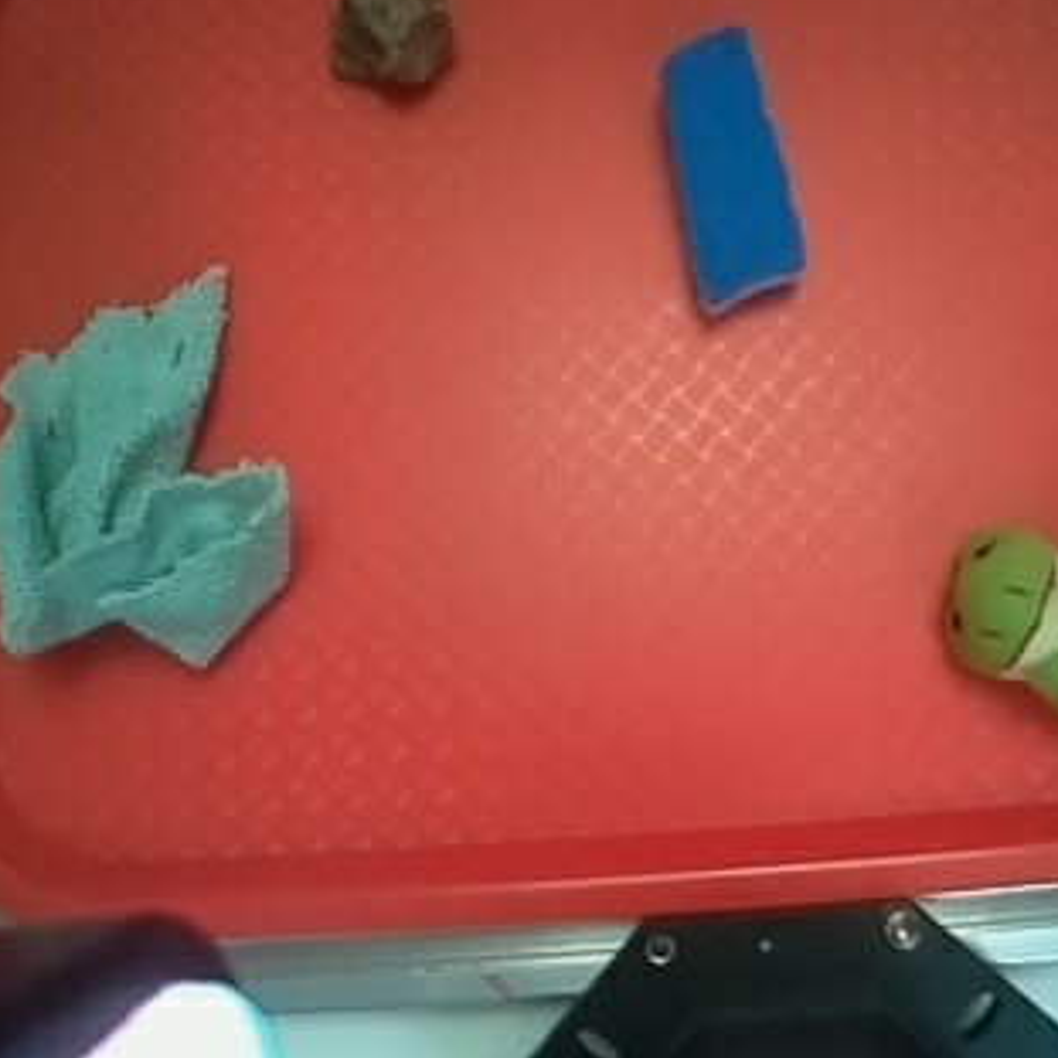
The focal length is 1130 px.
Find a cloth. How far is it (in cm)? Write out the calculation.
Location: (124, 484)
Endpoints: (76, 339), (172, 654)
Span in the image = √((172 - 76)² + (654 - 339)²) = 329 px
Physical span ≈ 8.5 cm
Distance = focal length × physical span / span in the image = 1130 × 8.5 / 329 = 29.2 cm
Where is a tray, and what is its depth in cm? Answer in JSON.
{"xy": [688, 841], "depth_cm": 28.5}
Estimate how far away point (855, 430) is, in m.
0.298
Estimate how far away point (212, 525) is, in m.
0.278
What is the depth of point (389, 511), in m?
0.293
